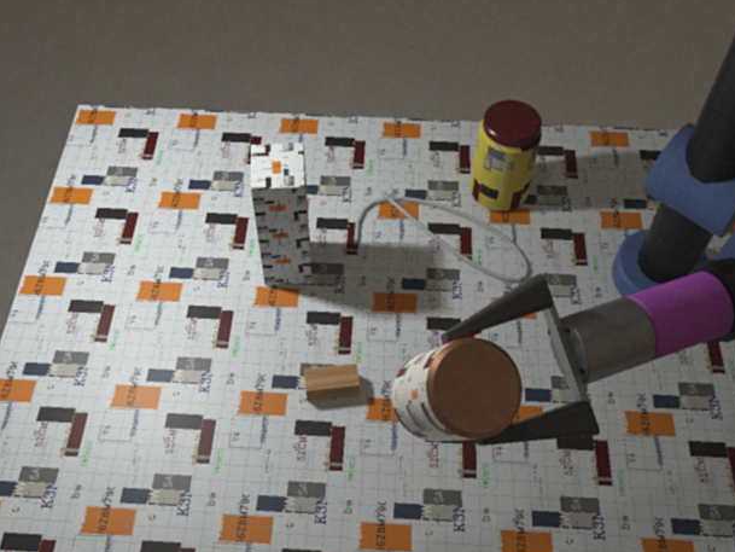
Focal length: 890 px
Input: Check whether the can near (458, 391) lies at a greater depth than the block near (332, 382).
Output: No
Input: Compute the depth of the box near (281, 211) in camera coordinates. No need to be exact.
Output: ~1.05 m
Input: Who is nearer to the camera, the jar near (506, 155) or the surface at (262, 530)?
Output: The surface at (262, 530)
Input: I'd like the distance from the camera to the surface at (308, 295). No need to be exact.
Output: ~1.16 m
